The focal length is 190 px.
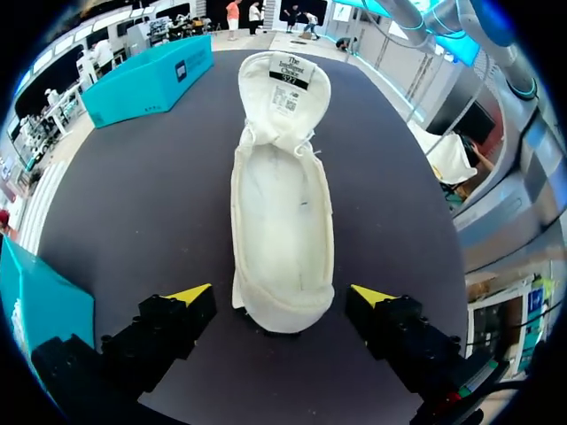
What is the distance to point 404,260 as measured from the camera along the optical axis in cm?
22.8

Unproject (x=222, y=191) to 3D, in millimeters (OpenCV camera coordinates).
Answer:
(-80, -34, 245)

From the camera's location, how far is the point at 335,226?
24.1 cm

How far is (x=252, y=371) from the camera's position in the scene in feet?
0.495

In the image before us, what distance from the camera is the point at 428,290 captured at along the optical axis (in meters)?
0.209

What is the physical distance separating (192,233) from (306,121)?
7.11 inches

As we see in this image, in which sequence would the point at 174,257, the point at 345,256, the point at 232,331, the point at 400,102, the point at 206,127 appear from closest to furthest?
the point at 232,331 → the point at 174,257 → the point at 345,256 → the point at 206,127 → the point at 400,102

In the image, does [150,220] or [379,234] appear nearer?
[150,220]

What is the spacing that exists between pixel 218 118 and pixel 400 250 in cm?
40.0

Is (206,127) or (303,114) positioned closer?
(303,114)

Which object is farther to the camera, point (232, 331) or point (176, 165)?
point (176, 165)

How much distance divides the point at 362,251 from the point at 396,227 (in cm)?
8.1

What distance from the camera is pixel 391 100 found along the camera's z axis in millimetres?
2301

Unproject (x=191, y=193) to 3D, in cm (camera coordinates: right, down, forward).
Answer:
(-12.5, -3.3, 23.9)

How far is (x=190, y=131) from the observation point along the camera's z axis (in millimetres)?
299

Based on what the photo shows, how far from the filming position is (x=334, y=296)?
0.200m

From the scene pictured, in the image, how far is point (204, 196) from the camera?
9.42 inches

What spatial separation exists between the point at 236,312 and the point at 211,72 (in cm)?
67.1

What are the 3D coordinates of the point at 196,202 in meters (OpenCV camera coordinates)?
(-0.115, -0.020, 0.234)

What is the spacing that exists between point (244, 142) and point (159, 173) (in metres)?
0.191

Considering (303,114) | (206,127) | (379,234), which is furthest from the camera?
(206,127)

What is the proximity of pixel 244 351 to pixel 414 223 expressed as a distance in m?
0.312

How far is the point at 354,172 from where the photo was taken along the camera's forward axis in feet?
0.955
